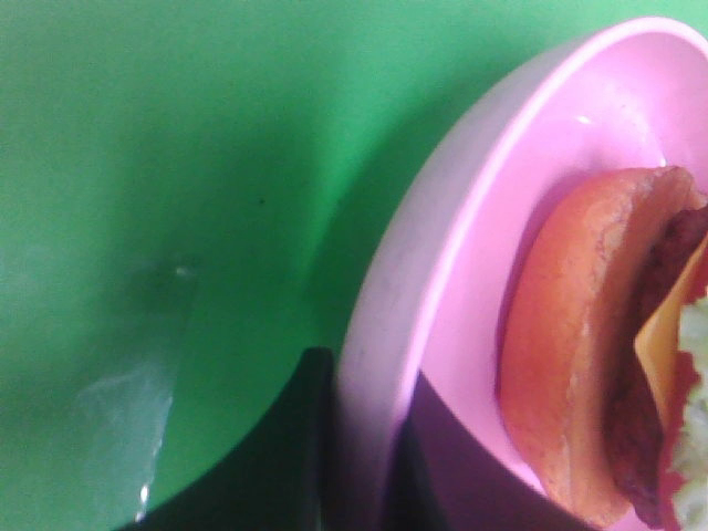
depth at the burger seen at column 586, row 365 (inches) = 5.2
the spot at column 548, row 169 camera range (inches) = 5.9
distance between the spot at column 102, row 487 and the burger seen at column 586, row 365 (inches) = 4.5
the spot at column 102, row 487 camera distance (inches) = 4.8
Euclidean distance the spot at column 443, row 478 to the spot at column 419, row 476 (inches) = 0.2
distance from camera to the spot at column 311, row 70 (inches) = 5.2
farthest of the spot at column 443, row 478 and the spot at column 283, row 56 = spot at column 283, row 56
lens-to-spot at column 174, row 29 distance (inches) = 4.6
